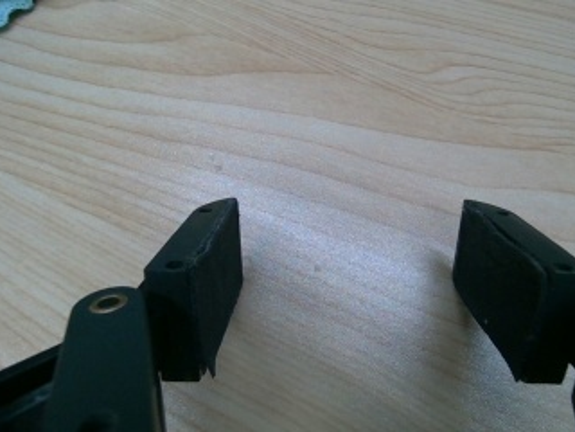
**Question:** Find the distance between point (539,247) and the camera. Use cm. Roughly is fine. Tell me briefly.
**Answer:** Seen from the camera, point (539,247) lies at a depth of 7 cm.

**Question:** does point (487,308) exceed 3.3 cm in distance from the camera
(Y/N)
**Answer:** Y

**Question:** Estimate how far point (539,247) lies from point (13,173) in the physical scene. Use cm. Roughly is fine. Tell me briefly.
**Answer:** Straight-line distance, point (13,173) to point (539,247): 15 cm.

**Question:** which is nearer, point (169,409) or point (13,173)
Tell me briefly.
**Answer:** Point (169,409) and point (13,173) differ in depth, and the closer of them is point (169,409).

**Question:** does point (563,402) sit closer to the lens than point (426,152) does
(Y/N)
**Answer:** Y

